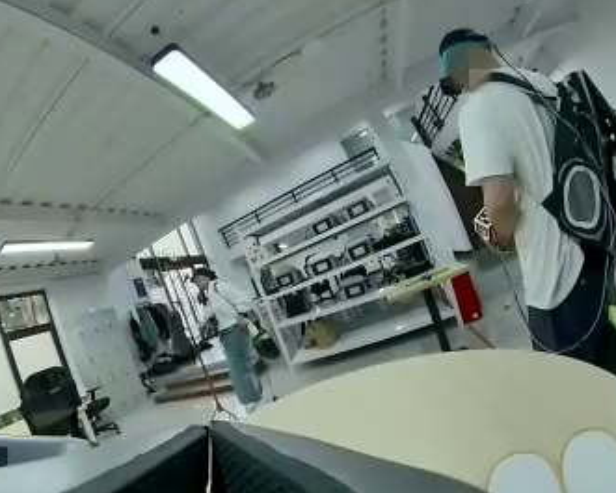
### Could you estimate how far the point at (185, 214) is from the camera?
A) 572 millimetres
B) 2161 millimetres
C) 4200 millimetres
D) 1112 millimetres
C) 4200 millimetres

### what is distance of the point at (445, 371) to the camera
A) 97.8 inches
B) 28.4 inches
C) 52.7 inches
B) 28.4 inches

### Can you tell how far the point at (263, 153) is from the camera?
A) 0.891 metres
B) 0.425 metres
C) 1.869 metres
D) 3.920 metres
D) 3.920 metres

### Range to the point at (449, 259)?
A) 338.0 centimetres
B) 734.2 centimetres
A) 338.0 centimetres

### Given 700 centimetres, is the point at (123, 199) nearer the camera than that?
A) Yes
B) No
A) Yes

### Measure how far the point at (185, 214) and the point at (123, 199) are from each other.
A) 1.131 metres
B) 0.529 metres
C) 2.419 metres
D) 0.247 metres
A) 1.131 metres

